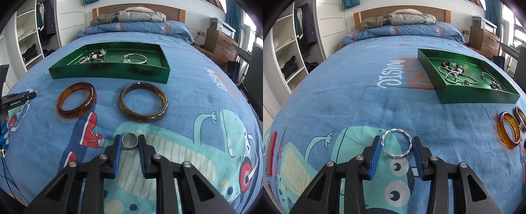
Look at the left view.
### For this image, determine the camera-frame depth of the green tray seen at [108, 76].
7.7 inches

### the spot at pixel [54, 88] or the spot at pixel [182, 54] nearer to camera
The spot at pixel [54, 88]

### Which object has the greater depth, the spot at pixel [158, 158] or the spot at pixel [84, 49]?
The spot at pixel [84, 49]

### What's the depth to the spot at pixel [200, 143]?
4.2 inches

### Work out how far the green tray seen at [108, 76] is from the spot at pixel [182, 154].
7.3 inches

